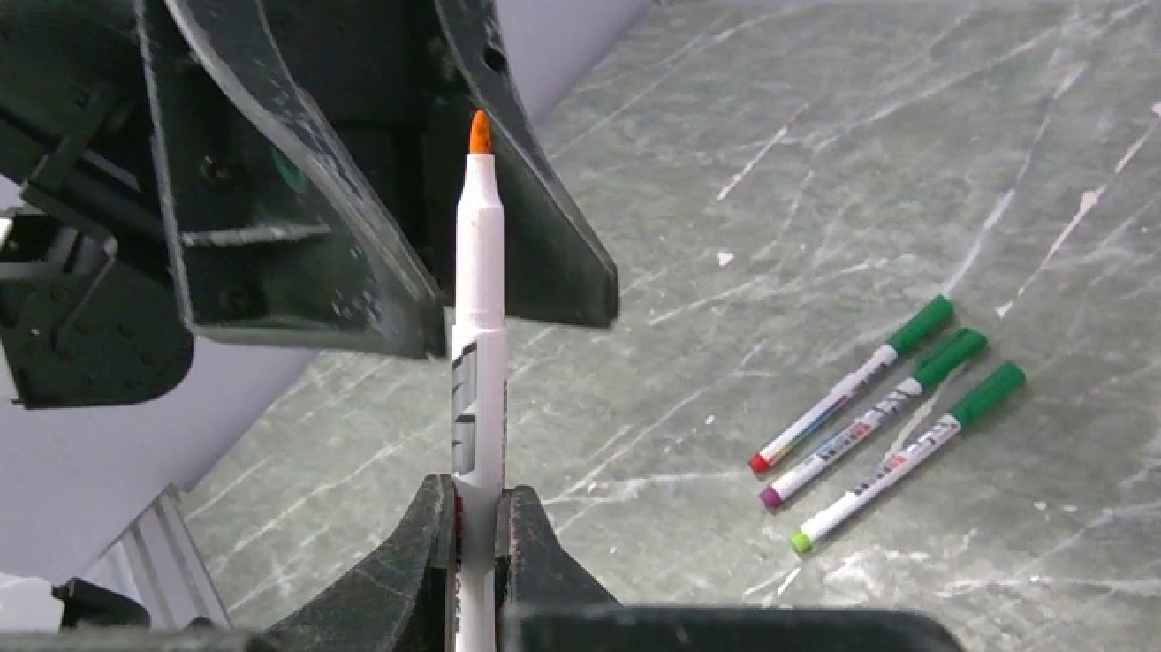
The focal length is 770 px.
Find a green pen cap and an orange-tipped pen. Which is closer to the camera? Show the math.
Green pen cap: pixel (1008, 379), depth ~ 37.1 cm
Orange-tipped pen: pixel (481, 119), depth ~ 14.3 cm
Compare the depths: 14.3 < 37.1
Closer: orange-tipped pen
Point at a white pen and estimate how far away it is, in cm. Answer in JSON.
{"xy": [481, 352], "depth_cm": 13.4}
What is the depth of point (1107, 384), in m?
0.356
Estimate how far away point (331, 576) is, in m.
0.556
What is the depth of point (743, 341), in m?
0.484
